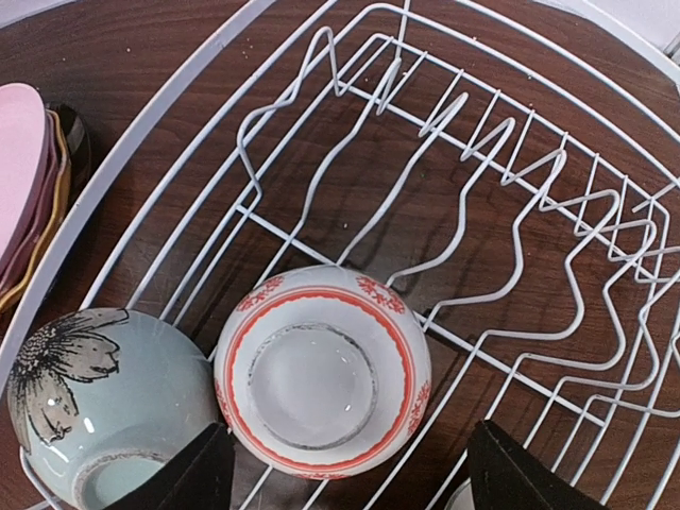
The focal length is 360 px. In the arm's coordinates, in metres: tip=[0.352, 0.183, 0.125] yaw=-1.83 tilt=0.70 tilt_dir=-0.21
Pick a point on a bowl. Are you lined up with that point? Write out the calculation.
Bowl: at (324, 381)
Where the gripper would land if lowered straight down: (354, 425)
Gap right in the image ~ -0.011 m
Gap up in the image ~ 0.017 m
Image right, in the arm's axes = (cos(yaw), sin(yaw)) = (cos(-1.83), sin(-1.83)) = (-0.256, -0.967)
Image up, in the arm's axes = (-sin(yaw), cos(yaw)) = (0.967, -0.256)
Move = gap right * image right + gap up * image up = -0.011 * (-0.256, -0.967) + 0.017 * (0.967, -0.256) = (0.019, 0.006) m
New position = tip + move = (0.352, 0.183) + (0.019, 0.006) = (0.371, 0.189) m
Length of the move = sqrt(0.019**2 + 0.006**2) = 0.01992 m
Lined up (within 0.02 m)? 0.01992 < 0.02, so yes
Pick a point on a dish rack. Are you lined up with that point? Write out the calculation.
Dish rack: at (612, 206)
Where the gripper would land if lowered straight down: (354, 425)
Gap right in the image ~ 0.203 m
Gap up in the image ~ 0.122 m
Image right, in the arm's axes = (cos(yaw), sin(yaw)) = (cos(-1.83), sin(-1.83)) = (-0.256, -0.967)
Image up, in the arm's axes = (-sin(yaw), cos(yaw)) = (0.967, -0.256)
Move = gap right * image right + gap up * image up = 0.203 * (-0.256, -0.967) + 0.122 * (0.967, -0.256) = (0.066, -0.228) m
New position = tip + move = (0.352, 0.183) + (0.066, -0.228) = (0.418, -0.045) m
Length of the move = sqrt(0.066**2 + (-0.228)**2) = 0.237 m
Lined up (within 0.02 m)? 0.237 >= 0.02, so no
